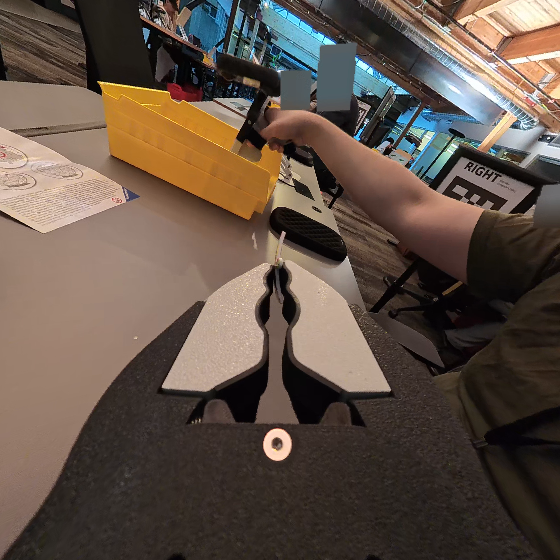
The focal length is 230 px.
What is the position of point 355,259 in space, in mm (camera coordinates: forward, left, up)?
(2436, -785, 213)

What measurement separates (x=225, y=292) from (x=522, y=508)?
0.394 m

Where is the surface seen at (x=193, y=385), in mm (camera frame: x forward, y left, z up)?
(64, 24, -29)

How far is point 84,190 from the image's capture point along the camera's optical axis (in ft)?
1.020

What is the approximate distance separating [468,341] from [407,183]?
1842 millimetres

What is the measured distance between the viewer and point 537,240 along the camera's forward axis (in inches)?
12.35

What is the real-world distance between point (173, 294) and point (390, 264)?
2.911 m

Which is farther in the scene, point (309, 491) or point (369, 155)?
point (369, 155)

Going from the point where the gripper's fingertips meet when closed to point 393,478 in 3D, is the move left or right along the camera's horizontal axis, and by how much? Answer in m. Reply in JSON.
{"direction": "right", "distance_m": 0.023}

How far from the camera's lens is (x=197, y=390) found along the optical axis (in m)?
0.063

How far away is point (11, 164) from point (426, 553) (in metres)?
0.465

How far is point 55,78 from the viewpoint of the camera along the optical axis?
8.249 ft

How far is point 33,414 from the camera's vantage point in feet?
0.466

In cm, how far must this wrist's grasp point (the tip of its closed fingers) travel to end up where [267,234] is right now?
31.8

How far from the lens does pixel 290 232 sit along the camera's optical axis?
466 millimetres

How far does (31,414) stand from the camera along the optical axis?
0.141 m

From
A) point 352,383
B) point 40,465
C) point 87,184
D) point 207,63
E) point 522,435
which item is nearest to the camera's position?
point 352,383

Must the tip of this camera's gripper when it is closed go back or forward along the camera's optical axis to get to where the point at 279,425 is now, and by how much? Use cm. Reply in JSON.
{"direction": "back", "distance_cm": 9.1}

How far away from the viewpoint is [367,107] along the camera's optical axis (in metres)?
2.347

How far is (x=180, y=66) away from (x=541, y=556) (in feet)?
18.197

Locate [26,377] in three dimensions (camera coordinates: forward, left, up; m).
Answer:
(0.153, 0.165, -0.064)

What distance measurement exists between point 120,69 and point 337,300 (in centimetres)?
150.9

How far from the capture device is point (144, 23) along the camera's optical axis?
295.4 centimetres

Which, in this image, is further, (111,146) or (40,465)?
(111,146)

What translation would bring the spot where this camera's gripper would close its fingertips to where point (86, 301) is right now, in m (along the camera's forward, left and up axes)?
(0.062, 0.169, -0.028)

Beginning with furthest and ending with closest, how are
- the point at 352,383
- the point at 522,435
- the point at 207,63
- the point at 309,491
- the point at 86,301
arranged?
the point at 207,63, the point at 522,435, the point at 86,301, the point at 352,383, the point at 309,491

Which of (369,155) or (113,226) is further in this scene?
(369,155)
